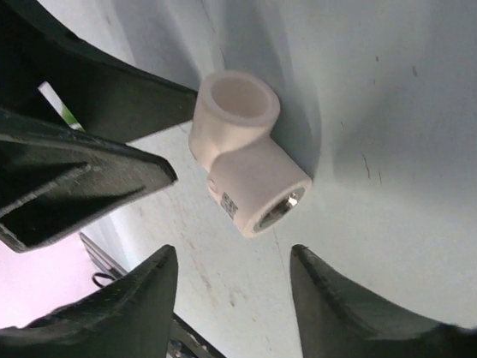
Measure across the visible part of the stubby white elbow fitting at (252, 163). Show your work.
Physical size ≈ 6.8 cm
Edges: (211, 74), (278, 219)
Size in the image = √((278 - 211)² + (219 - 74)²) = 160 px
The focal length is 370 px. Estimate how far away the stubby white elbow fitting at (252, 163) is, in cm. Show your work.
Depth = focal length × physical size / size in the image = 370 × 6.8 / 160 = 15.7 cm
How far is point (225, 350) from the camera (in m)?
0.369
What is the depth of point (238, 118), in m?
0.144
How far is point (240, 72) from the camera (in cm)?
15.9
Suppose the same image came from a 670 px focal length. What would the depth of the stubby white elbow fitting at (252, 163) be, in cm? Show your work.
Depth = focal length × physical size / size in the image = 670 × 6.8 / 160 = 28.5 cm
